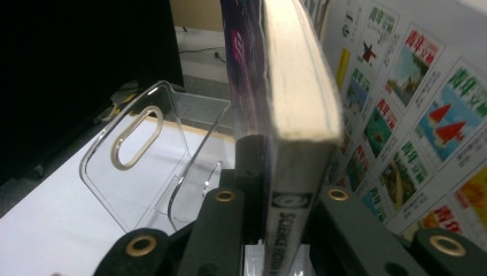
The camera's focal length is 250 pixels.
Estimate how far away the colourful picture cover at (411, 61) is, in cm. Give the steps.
True size ≈ 2.9 cm
Edge pixels: (393, 92), (427, 36)
Size in pixels = √((427 − 393)² + (92 − 36)²) = 66 px
Depth = focal length × true size ÷ size in pixels = 250 × 2.9 ÷ 66 = 11.0 cm
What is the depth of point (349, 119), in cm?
17.5
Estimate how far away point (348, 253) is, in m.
0.053
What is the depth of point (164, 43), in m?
1.272
